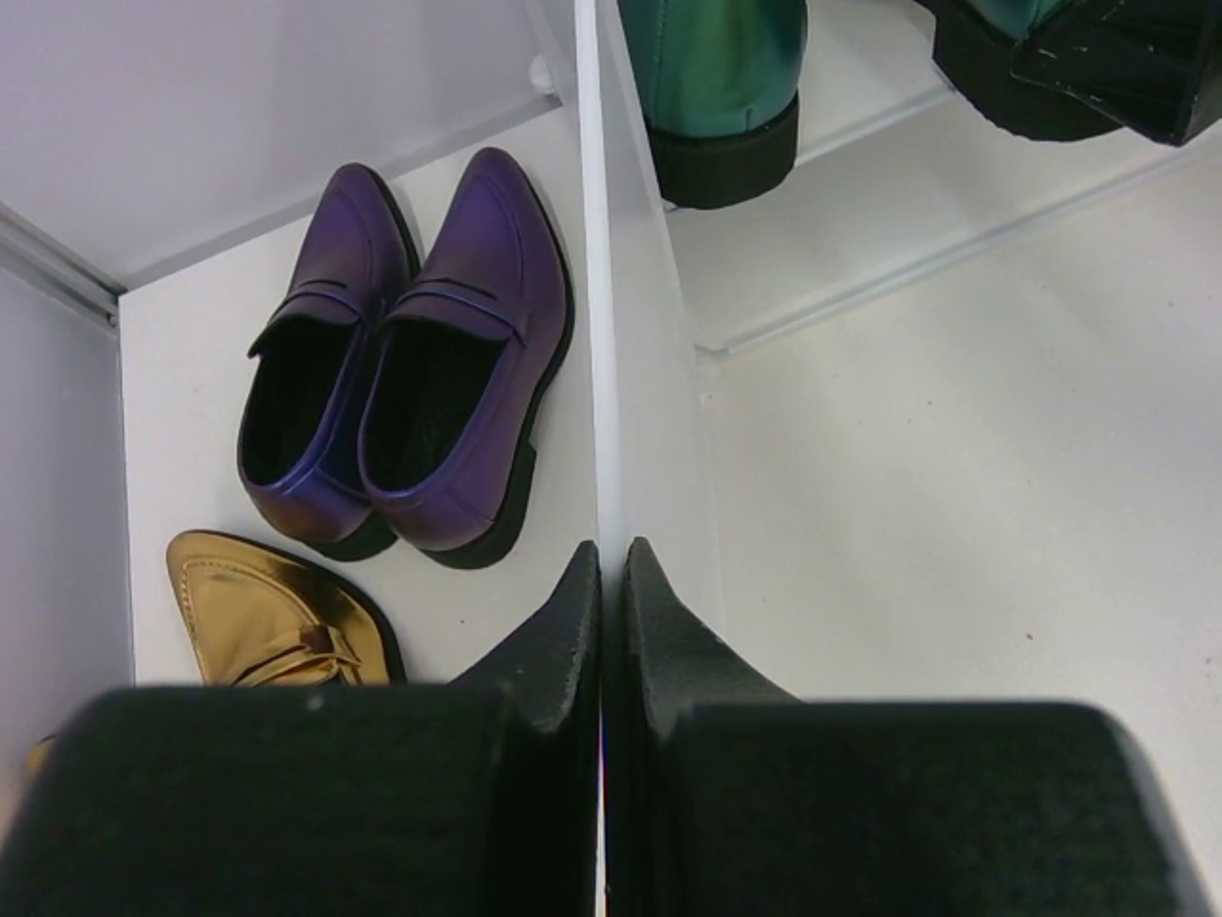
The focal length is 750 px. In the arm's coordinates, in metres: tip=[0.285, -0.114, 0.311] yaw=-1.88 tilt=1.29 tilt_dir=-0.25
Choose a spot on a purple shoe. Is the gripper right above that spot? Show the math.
Purple shoe: pixel (478, 335)
Where the gripper would land: (612, 556)
Error right in the picture ≈ -0.128 m
Error up in the picture ≈ 0.200 m
Picture right, in the arm's axes = (cos(yaw), sin(yaw)) = (cos(-1.88), sin(-1.88)) = (-0.304, -0.953)
Picture up, in the arm's axes = (-sin(yaw), cos(yaw)) = (0.953, -0.304)
Move = error right × picture right + error up × picture up = -0.128 × (-0.304, -0.953) + 0.200 × (0.953, -0.304) = (0.230, 0.061) m
New position = tip + move = (0.285, -0.114) + (0.230, 0.061) = (0.515, -0.053) m
Length of the move = √(0.230² + 0.061²) = 0.238 m
Lined up (within 0.02 m)? 0.238 ≥ 0.02, so no
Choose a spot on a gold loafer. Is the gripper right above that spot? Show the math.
Gold loafer: pixel (273, 619)
Where the gripper would land: (612, 556)
Error right in the picture ≈ -0.260 m
Error up in the picture ≈ 0.046 m (measured parallel to the ground, though from here the point appears below the landing spot)
Picture right, in the arm's axes = (cos(yaw), sin(yaw)) = (cos(-1.88), sin(-1.88)) = (-0.304, -0.953)
Picture up, in the arm's axes = (-sin(yaw), cos(yaw)) = (0.953, -0.304)
Move = error right × picture right + error up × picture up = -0.260 × (-0.304, -0.953) + 0.046 × (0.953, -0.304) = (0.123, 0.234) m
New position = tip + move = (0.285, -0.114) + (0.123, 0.234) = (0.408, 0.120) m
Length of the move = √(0.123² + 0.234²) = 0.264 m
Lined up (within 0.02 m)? 0.264 ≥ 0.02, so no
